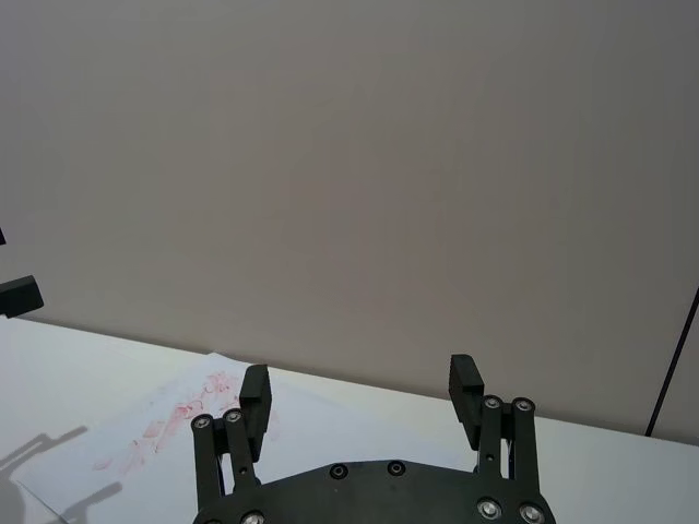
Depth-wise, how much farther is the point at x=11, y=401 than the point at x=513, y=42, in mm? 61 mm.
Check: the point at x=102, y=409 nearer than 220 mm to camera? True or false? False.
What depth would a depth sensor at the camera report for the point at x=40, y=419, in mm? 380 mm.
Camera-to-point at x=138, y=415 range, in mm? 391 mm.
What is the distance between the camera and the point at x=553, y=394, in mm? 432 mm.
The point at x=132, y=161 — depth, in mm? 438 mm.
